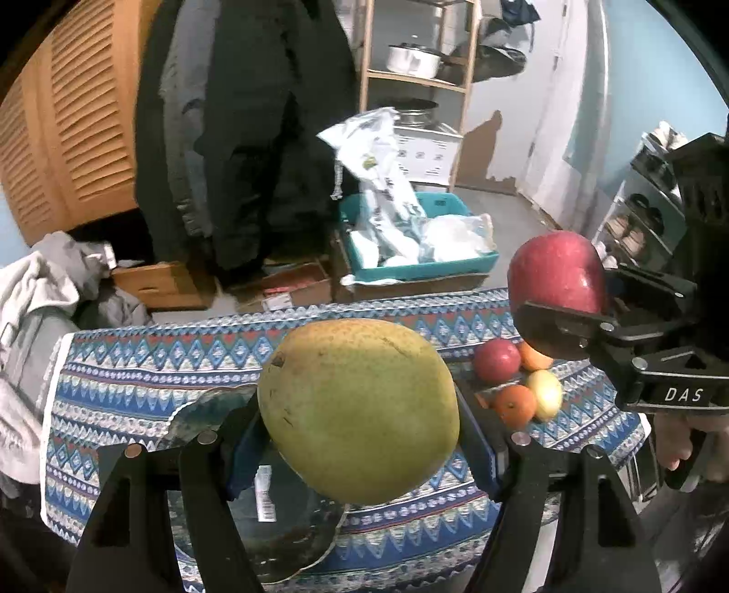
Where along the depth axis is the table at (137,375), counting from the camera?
I'd say 0.323 m.
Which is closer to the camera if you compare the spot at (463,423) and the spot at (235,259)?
That's the spot at (463,423).
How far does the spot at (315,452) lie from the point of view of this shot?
I'd estimate 0.068 m.
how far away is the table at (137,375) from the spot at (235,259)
approx 0.313 m
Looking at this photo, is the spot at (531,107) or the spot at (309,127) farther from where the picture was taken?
The spot at (531,107) is more distant.
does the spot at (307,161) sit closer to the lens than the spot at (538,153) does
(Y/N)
Y.
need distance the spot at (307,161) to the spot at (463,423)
About 0.570 m apart.
